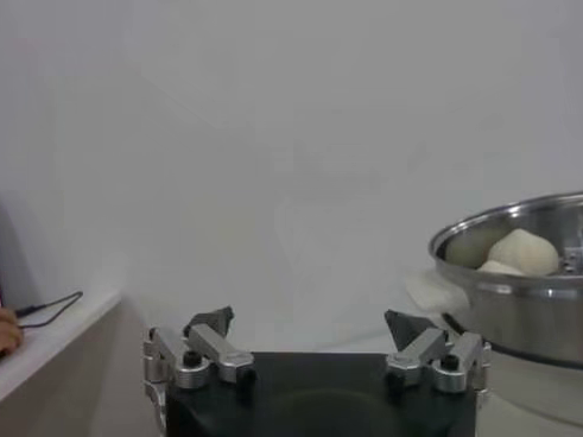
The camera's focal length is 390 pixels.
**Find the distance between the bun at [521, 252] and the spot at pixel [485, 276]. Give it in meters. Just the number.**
0.169

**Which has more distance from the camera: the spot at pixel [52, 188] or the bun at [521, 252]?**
spot at pixel [52, 188]

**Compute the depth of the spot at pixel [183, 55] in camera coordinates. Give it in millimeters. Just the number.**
667

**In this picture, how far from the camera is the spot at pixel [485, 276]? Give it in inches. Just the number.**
12.9

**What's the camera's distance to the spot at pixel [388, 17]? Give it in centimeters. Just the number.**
65.0

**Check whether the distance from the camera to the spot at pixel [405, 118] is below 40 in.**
Yes

